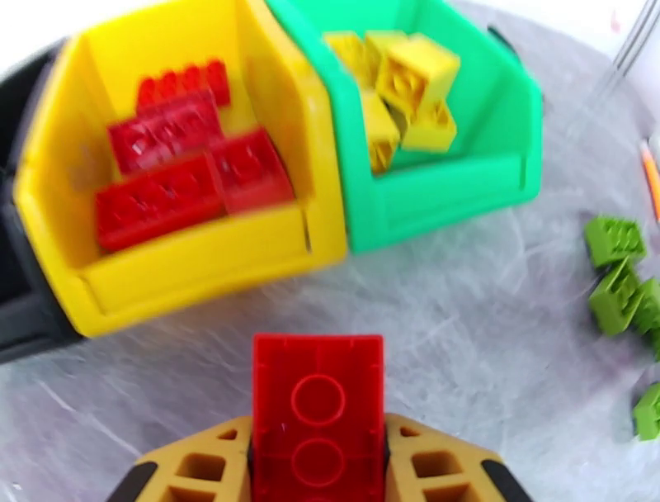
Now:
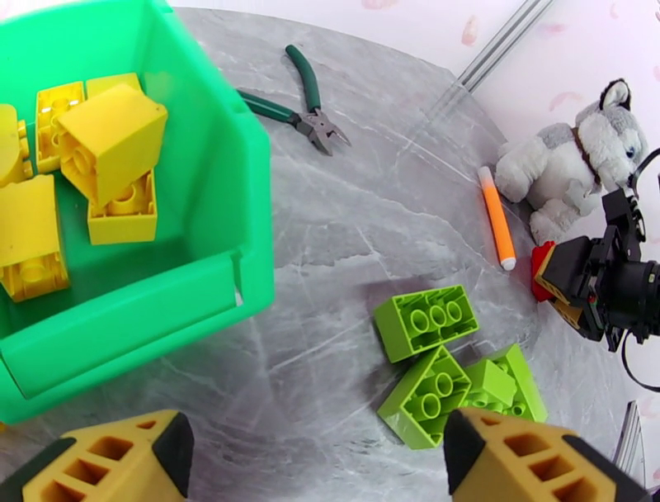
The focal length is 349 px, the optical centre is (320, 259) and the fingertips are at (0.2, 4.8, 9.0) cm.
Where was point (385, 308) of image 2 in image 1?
[592, 224]
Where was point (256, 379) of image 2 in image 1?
[518, 257]
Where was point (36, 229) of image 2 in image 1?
[385, 122]
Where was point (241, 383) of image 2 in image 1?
[509, 258]
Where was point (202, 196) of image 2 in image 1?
[489, 122]
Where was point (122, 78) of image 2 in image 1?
[393, 33]
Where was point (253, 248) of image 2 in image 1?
[533, 152]
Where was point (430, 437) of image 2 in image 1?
[622, 320]
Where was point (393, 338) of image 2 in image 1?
[597, 246]
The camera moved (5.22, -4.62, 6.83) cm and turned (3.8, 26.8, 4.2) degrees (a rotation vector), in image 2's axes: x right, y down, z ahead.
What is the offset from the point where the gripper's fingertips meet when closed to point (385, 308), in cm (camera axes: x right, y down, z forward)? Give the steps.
In image 1: (592, 224)
Lens distortion: too large to triangulate
Estimated depth ≈ 18.0 cm
Right of the camera = (x - centre x) × depth / focal length = (385 - 320) × 18.0 / 349 = 3.4 cm
Down from the camera = (y - centre y) × depth / focal length = (308 - 259) × 18.0 / 349 = 2.5 cm
Offset = (right, down, depth) - fingertips = (3.4, 2.5, 18.0) - (0.2, 4.8, 9.0) = (3.2, -2.3, 9.0) cm
Between the fingers? no
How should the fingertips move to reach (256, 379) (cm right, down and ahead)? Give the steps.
In image 1: (518, 257)
Lens distortion: too large to triangulate
Estimated depth ≈ 14.6 cm
Right of the camera ≈ -2.8 cm
Down from the camera ≈ 5.3 cm
Offset = (right, down, depth) - fingertips = (-2.8, 5.3, 14.6) - (0.2, 4.8, 9.0) = (-3.0, 0.5, 5.6) cm
Between the fingers? no
